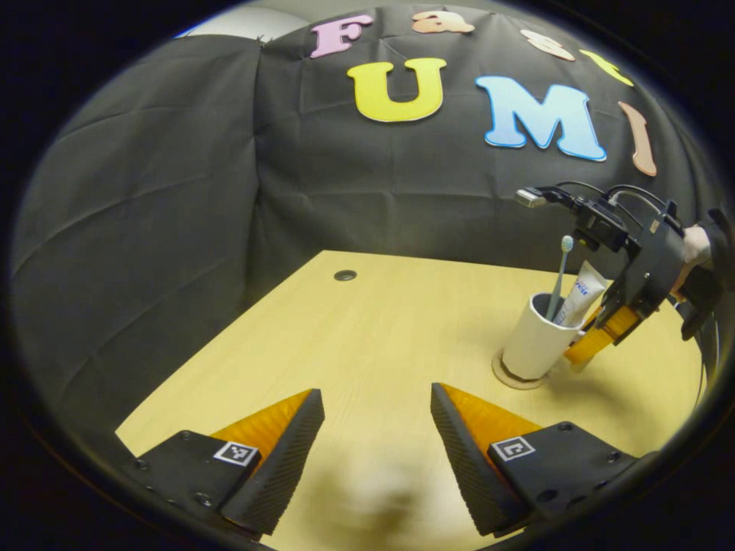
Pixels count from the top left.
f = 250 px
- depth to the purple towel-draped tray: no purple towel-draped tray visible
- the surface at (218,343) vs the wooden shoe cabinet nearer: not in this picture
- true distance the surface at (242,380) to the surface at (354,109): 931mm
